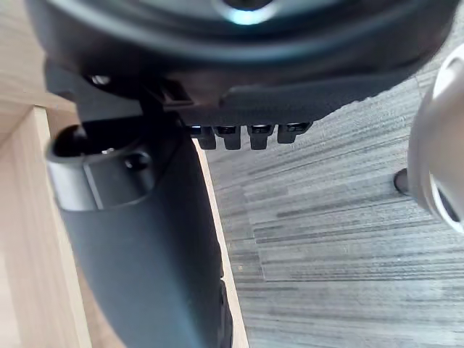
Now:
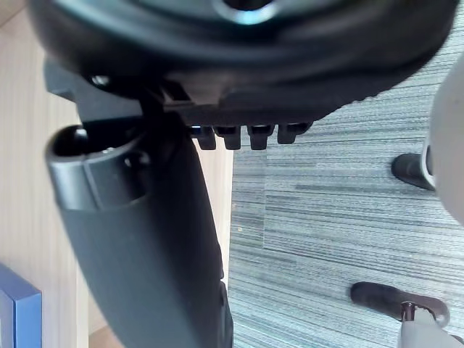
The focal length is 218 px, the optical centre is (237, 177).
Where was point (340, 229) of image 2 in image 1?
[327, 247]
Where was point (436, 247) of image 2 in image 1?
[420, 245]
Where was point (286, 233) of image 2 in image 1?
[281, 262]
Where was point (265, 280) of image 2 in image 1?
[276, 314]
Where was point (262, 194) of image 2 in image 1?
[249, 229]
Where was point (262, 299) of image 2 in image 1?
[279, 334]
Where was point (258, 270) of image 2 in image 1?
[267, 305]
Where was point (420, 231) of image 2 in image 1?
[399, 233]
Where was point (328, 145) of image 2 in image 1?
[293, 171]
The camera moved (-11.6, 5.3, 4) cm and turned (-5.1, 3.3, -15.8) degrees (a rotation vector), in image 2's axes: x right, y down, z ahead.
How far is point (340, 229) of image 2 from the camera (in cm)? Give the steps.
In image 1: (327, 247)
Lens distortion: small
Without the rotation = (327, 247) rotated by (5.1, -3.3, 15.8) degrees = (292, 244)
Parallax in x = 292 - 340 = -48 px
Pixels from centre = 292 - 237 = 55 px
Depth = (focal length * move right - pixels from centre * move ahead) / parallax = (218 * (-11.6) - 55 * 4) / (-48) = (-2528.8 - 220) / (-48) = -2748.8 / (-48) = 57.3 cm
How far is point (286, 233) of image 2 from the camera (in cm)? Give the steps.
In image 1: (281, 262)
Lens distortion: small
Without the rotation = (281, 262) rotated by (5.1, -3.3, 15.8) degrees = (246, 247)
Parallax in x = 246 - 286 = -40 px
Pixels from centre = 246 - 237 = 9 px
Depth = (focal length * move right - pixels from centre * move ahead) / parallax = (218 * (-11.6) - 9 * 4) / (-40) = (-2528.8 - 36) / (-40) = -2564.8 / (-40) = 64.1 cm
